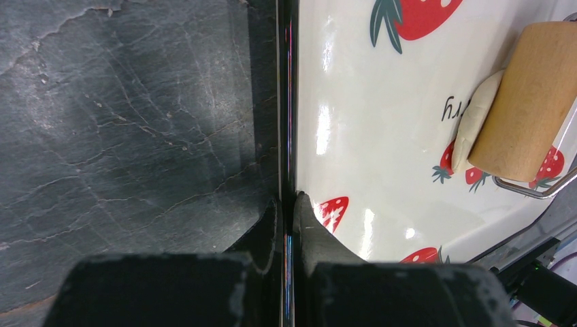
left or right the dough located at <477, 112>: right
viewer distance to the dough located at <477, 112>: 20 centimetres
